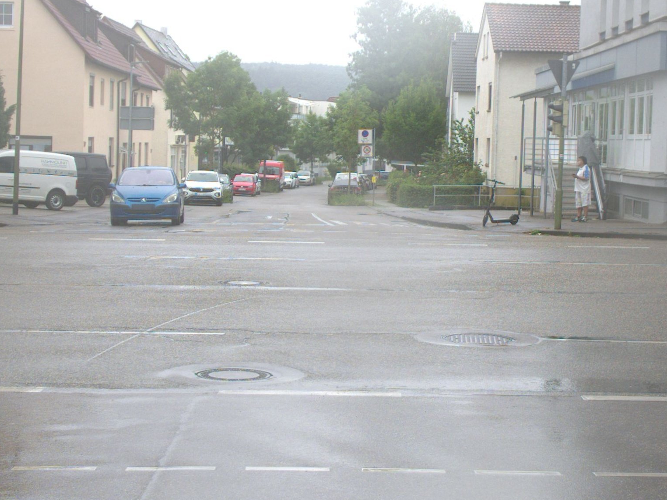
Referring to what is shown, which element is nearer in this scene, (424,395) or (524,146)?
(424,395)

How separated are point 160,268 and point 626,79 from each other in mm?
24088

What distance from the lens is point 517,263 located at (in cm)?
2433

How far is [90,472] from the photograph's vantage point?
9.11 m

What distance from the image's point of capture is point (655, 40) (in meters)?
39.6

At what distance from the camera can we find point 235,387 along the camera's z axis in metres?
12.9

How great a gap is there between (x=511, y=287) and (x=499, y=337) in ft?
16.7

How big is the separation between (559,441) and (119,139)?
63909 millimetres

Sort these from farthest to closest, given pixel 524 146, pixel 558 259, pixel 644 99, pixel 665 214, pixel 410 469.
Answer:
pixel 524 146 → pixel 644 99 → pixel 665 214 → pixel 558 259 → pixel 410 469

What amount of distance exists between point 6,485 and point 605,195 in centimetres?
3238

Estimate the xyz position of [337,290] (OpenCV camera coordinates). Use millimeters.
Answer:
(47, 552, 20375)

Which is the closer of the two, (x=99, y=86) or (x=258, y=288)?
(x=258, y=288)

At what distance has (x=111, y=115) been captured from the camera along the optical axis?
229 feet

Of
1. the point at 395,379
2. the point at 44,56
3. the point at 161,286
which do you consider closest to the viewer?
the point at 395,379

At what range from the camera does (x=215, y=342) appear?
1532 centimetres

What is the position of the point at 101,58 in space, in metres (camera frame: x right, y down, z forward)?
(-10.24, -8.40, 66.08)

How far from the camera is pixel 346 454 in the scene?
9924 mm

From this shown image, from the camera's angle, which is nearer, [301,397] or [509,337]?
[301,397]

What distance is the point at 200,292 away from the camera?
1985 cm

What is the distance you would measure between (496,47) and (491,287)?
5989 cm

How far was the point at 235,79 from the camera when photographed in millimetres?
77290

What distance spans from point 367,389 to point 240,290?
7.51 metres

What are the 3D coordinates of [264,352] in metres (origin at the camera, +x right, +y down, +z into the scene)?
(-0.69, 1.00, 14.88)
